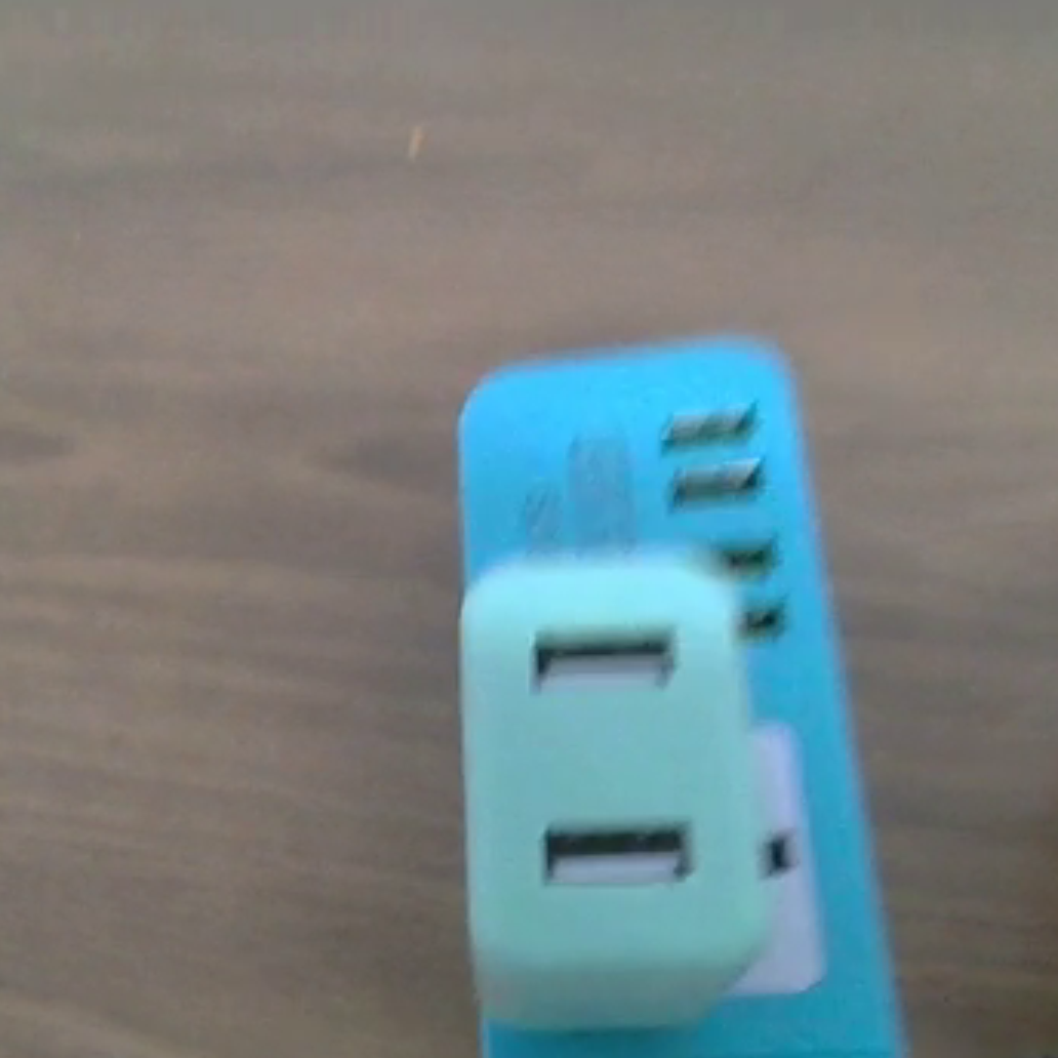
If a sonar at the camera pinged, whose echo would come back first, the blue power strip or the mint-green plug?
[1] the blue power strip
[2] the mint-green plug
Answer: [2] the mint-green plug
Would `dist(the blue power strip) > dist(the mint-green plug)` evaluate to true, with dist measured from the camera?
[1] yes
[2] no
Answer: [1] yes
If a printer prints this photo starting from its bottom edge, which of the mint-green plug or the blue power strip gets printed first?
[1] the blue power strip
[2] the mint-green plug
Answer: [2] the mint-green plug
